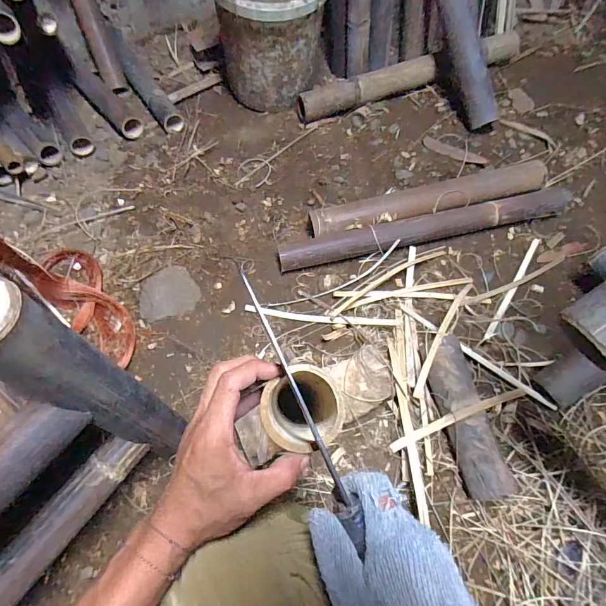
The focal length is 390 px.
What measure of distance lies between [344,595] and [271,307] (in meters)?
0.652

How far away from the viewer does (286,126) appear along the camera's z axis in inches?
45.58

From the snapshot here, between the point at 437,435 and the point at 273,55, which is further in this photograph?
the point at 273,55

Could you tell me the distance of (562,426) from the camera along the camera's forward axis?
27.71 inches

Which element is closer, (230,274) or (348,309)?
(348,309)

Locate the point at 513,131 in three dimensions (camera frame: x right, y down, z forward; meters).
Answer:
(0.588, -0.479, 1.097)

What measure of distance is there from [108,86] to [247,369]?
125.1cm

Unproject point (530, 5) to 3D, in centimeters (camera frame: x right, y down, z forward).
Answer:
(84.1, -110.0, 145.0)

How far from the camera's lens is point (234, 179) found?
3.483 feet

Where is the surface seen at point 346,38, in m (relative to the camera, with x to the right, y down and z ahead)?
(0.126, -0.768, 1.140)

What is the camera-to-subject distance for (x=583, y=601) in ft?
1.870

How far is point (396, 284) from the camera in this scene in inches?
33.86

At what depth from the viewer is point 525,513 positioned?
64.4 cm

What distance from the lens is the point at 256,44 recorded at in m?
0.980

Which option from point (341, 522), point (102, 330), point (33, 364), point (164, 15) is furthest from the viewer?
point (164, 15)

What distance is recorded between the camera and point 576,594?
575 mm

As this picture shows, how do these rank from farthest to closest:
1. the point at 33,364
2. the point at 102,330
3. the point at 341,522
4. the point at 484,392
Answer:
the point at 102,330 > the point at 484,392 > the point at 33,364 > the point at 341,522

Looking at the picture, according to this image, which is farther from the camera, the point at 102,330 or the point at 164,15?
the point at 164,15

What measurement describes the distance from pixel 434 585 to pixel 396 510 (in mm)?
44

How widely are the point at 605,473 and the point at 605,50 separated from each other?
4.230 ft

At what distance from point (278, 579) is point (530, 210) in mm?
920

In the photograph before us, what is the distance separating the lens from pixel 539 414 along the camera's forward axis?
717mm

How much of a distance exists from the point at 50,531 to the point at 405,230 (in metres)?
0.823
